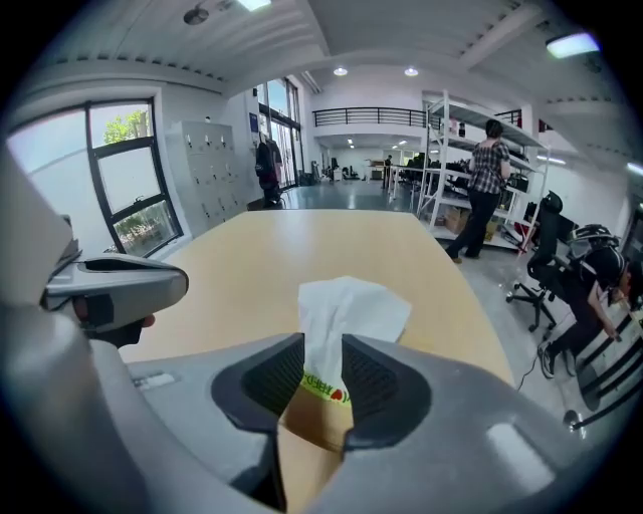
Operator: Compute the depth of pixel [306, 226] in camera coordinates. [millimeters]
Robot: It's about 609 mm away.
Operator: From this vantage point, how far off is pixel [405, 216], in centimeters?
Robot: Approximately 66.3 cm.
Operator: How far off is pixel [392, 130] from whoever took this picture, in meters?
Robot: That's 4.325 m.
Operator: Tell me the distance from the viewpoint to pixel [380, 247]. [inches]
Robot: Its depth is about 17.0 in.
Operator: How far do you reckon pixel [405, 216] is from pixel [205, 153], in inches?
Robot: About 89.6 in, straight-line.
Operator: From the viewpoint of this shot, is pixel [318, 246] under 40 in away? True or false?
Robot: True.
